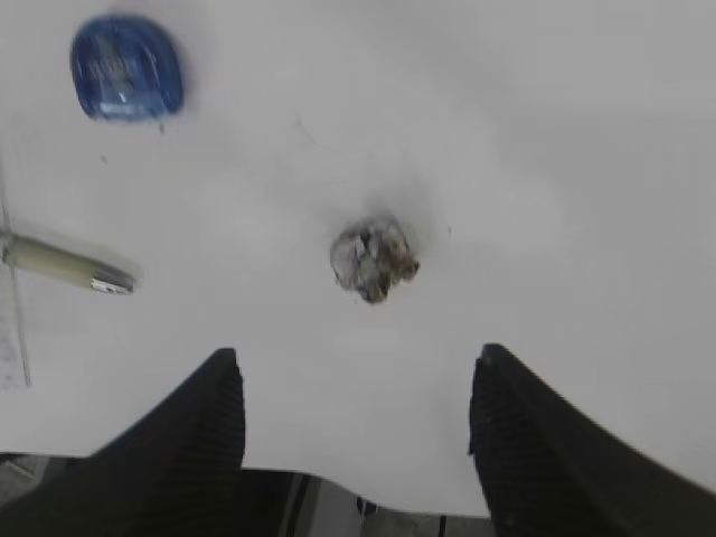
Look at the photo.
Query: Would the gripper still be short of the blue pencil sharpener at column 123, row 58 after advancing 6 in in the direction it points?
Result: No.
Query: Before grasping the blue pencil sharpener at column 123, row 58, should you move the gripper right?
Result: No.
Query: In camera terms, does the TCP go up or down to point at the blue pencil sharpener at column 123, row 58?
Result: Shift up, then it points at the blue pencil sharpener at column 123, row 58.
